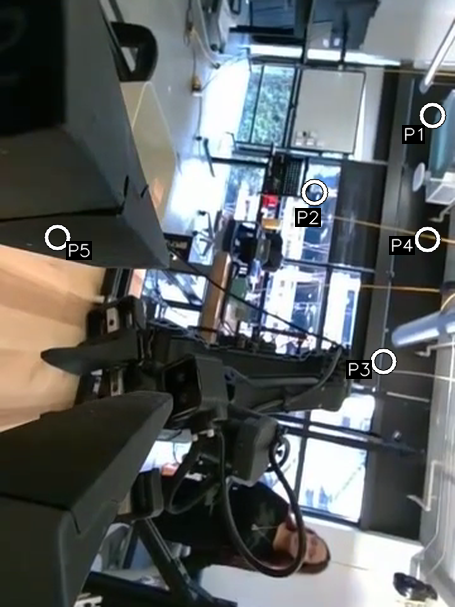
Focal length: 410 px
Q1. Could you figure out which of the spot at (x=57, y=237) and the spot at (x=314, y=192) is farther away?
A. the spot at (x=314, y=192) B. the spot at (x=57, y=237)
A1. A. the spot at (x=314, y=192)

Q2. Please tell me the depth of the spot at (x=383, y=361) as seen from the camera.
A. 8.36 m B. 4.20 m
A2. B. 4.20 m

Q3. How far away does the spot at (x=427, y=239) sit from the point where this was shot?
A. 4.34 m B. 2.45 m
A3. A. 4.34 m

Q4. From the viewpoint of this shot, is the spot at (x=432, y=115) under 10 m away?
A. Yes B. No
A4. A. Yes

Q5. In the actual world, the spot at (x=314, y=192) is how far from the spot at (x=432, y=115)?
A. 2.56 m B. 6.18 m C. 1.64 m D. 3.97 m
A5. C. 1.64 m

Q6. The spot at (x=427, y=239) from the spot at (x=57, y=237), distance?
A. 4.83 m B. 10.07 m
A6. A. 4.83 m

